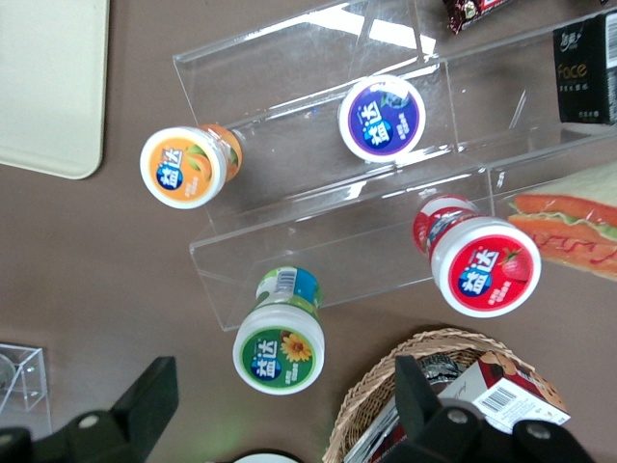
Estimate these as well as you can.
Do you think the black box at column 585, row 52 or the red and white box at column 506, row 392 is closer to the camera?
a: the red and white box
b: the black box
b
